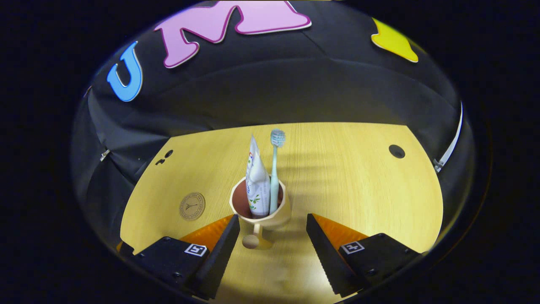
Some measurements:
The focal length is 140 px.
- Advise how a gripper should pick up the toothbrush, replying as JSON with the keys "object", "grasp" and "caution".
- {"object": "toothbrush", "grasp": "close gently on the handle below the bristles and lift straight up", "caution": "avoid touching the bristles or tipping the mug"}
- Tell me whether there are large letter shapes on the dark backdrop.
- Yes, there are large colourful letter shapes on the dark backdrop.
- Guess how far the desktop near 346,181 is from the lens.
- 24.9 cm.
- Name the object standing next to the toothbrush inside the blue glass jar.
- It's a cream-coloured mug, not a blue glass jar; a white tube is beside the toothbrush.
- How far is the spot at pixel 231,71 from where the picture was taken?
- 25.8 cm.
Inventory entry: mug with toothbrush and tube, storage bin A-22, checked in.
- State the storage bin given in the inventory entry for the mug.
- The mug's storage bin is A-22.
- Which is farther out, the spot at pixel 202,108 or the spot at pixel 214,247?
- The spot at pixel 202,108.
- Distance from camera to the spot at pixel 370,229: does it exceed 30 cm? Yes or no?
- No.
